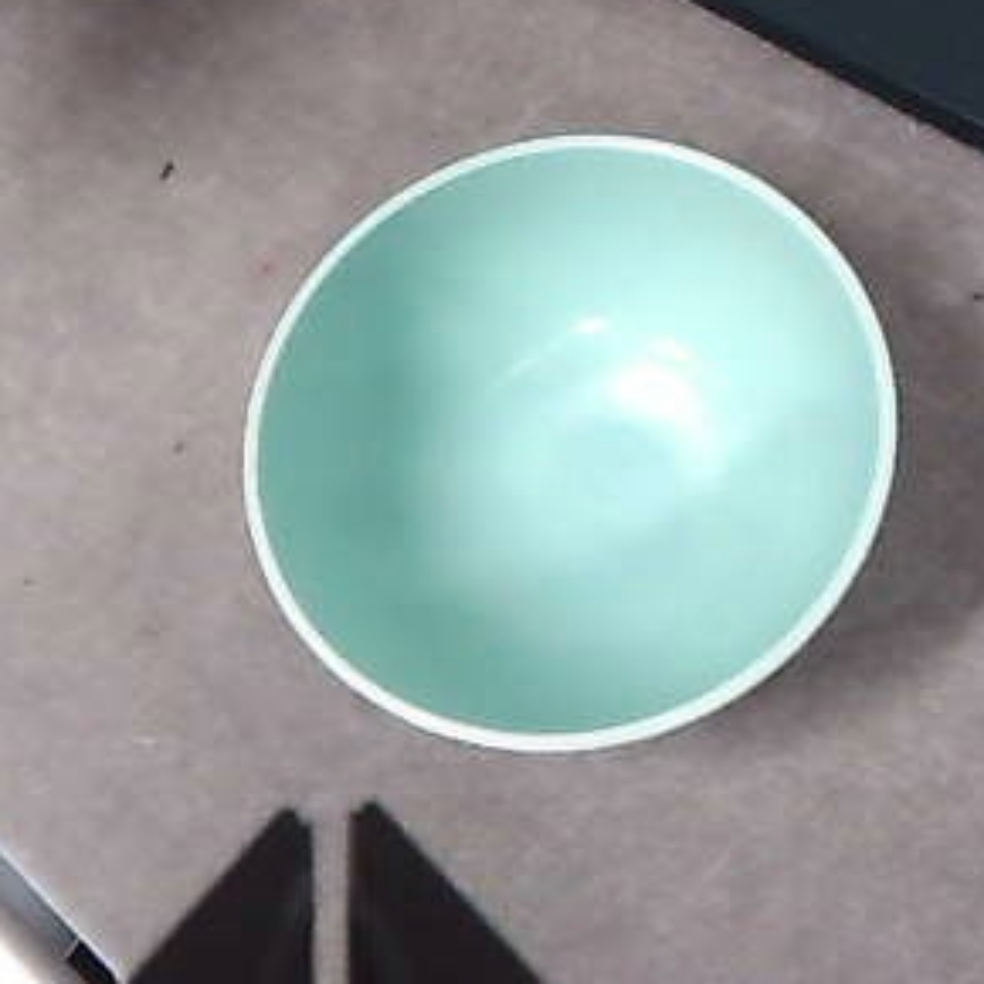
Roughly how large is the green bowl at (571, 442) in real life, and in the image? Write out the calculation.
Real size ≈ 12.2 cm
Edge pixels: (246, 442), (894, 442)
Apparent size = 894 − 246 = 648 px
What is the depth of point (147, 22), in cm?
41.8
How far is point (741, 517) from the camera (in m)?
0.316
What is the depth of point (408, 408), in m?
0.336
